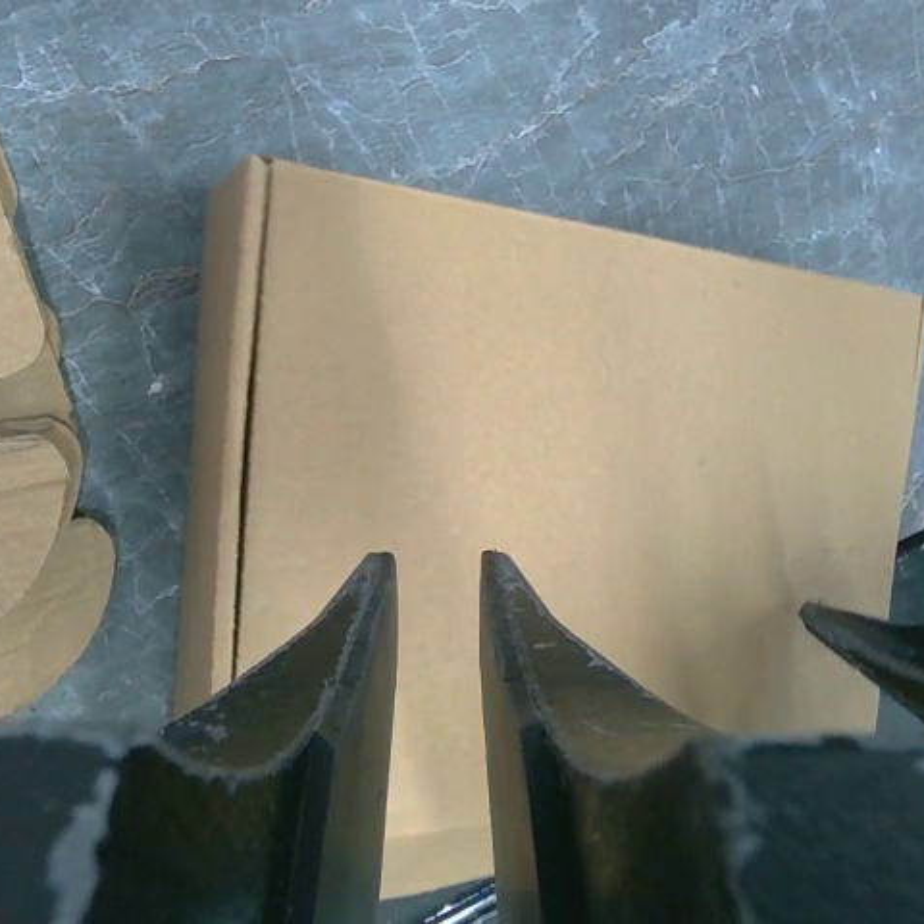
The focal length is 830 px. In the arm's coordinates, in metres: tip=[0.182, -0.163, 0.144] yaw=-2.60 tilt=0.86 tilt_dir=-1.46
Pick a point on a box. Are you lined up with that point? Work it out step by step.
Box: pixel (605, 403)
Where the gripper would land if it went straight down: (314, 507)
Offset right in the picture ≈ 0.092 m
Offset up in the picture ≈ 0.025 m
Picture right, in the arm's axes = (cos(yaw), sin(yaw)) = (cos(-2.60), sin(-2.60)) = (-0.857, -0.516)
Picture up, in the arm's axes = (-sin(yaw), cos(yaw)) = (0.516, -0.857)
Move = offset right · picture right + offset up · picture up = 0.092 · (-0.857, -0.516) + 0.025 · (0.516, -0.857) = (-0.066, -0.069) m
Target = tip + move = (0.182, -0.163) + (-0.066, -0.069) = (0.116, -0.232) m
Distance to move = √((-0.066)² + (-0.069)²) = 0.095 m
Lined up (within 0.02 m)? 0.095 ≥ 0.02, so no
